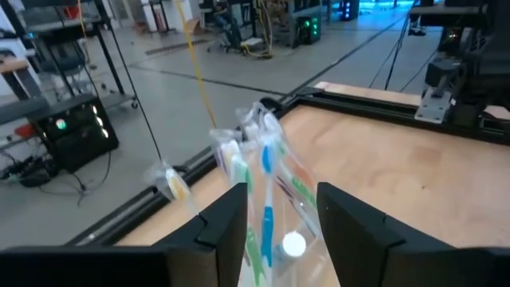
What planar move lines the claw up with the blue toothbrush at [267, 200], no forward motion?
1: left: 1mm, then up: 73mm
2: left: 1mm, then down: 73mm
2
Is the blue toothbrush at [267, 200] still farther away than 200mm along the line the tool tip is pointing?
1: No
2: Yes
1
